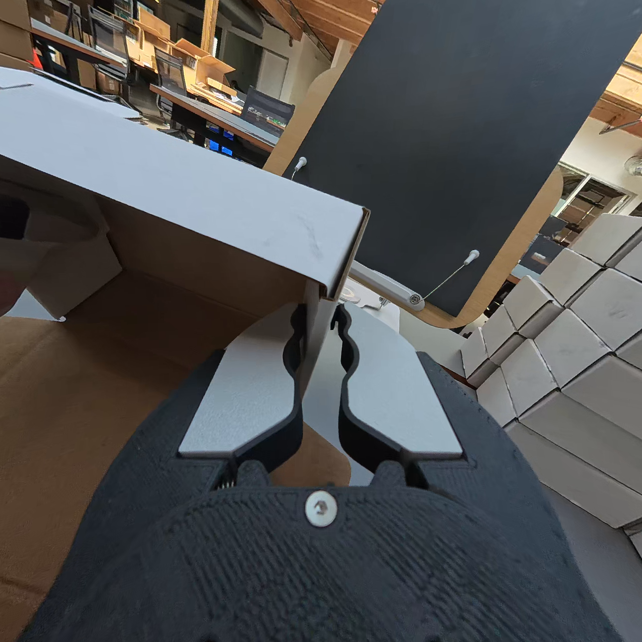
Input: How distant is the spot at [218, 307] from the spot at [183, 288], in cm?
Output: The spot at [218, 307] lies at a distance from the spot at [183, 288] of about 2.9 centimetres.
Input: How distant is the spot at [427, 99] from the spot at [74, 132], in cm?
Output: The spot at [427, 99] lies at a distance from the spot at [74, 132] of about 38.6 centimetres.
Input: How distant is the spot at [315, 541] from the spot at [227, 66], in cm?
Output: The spot at [315, 541] lies at a distance from the spot at [227, 66] of about 563.5 centimetres.
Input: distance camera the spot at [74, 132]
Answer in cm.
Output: From where the picture was taken, the spot at [74, 132] is about 9.5 centimetres away.
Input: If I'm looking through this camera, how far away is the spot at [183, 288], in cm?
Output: The spot at [183, 288] sits 20.7 centimetres from the camera.
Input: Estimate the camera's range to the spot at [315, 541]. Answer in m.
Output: The z-distance from the camera to the spot at [315, 541] is 0.046 metres.
